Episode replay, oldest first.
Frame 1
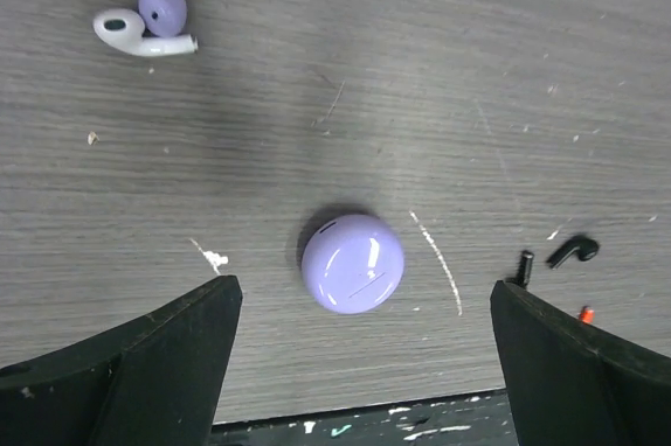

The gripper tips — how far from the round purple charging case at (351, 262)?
My estimate: 5.9 centimeters.
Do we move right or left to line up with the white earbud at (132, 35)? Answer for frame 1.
Left, judging by the image.
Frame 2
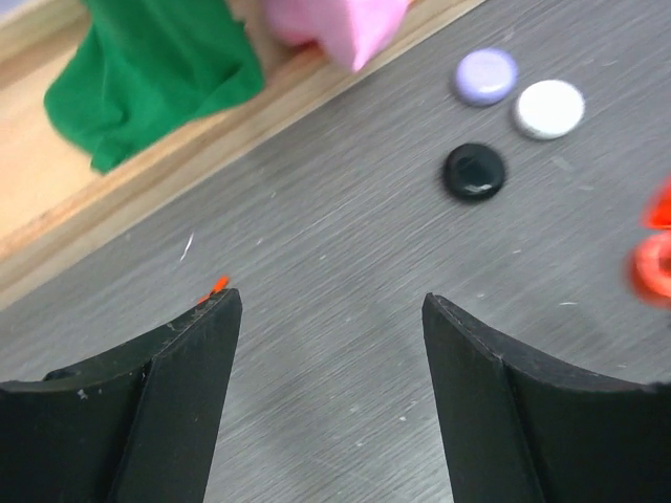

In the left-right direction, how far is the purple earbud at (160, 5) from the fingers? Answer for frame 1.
Roughly 7.0 centimeters to the left.
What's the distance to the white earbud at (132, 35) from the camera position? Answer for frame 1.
It's roughly 15.7 centimeters from the lens.
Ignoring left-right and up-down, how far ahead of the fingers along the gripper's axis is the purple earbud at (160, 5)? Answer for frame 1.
Looks like 7.6 centimeters.
